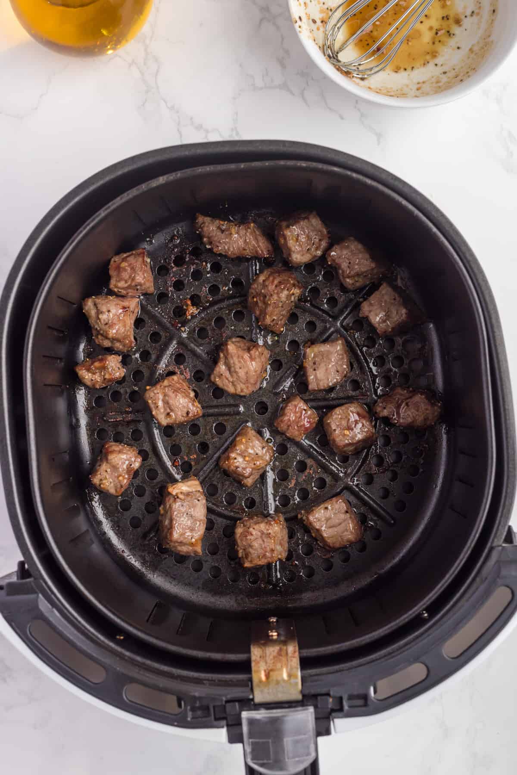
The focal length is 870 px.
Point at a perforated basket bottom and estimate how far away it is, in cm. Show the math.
Pixel: (292, 467)
Edge pixels: (143, 238), (351, 591)
Size in pixels = √((351 − 143)² + (591 − 238)²) = 410 px
True size ≈ 21.2 cm
Distance = focal length × true size / size in pixels = 870 × 21.2 / 410 = 45.0 cm
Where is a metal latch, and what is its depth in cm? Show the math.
Pixel: (275, 662)
Edge pixels: (272, 616), (277, 701)
Size in pixels = √((277 − 272)² + (701 − 616)²) = 85 px
True size ≈ 3.7 cm
Distance = focal length × true size / size in pixels = 870 × 3.7 / 85 = 37.9 cm
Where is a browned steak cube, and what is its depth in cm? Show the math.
Pixel: (183, 517)
Edge pixels: (181, 553), (186, 479)
Size in pixels = √((186 − 181)² + (553 − 479)²) = 74 px
True size ≈ 3.7 cm
Distance = focal length × true size / size in pixels = 870 × 3.7 / 74 = 43.5 cm
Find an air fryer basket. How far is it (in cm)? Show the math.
Pixel: (378, 483)
Edge pixels: (200, 169), (316, 653)
Size in pixels = √((316 − 200)² + (653 − 169)²) = 498 px
True size ≈ 25.6 cm
Distance = focal length × true size / size in pixels = 870 × 25.6 / 498 = 44.7 cm
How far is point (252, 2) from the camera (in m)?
0.465
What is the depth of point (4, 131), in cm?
47.0
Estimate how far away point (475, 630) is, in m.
0.376
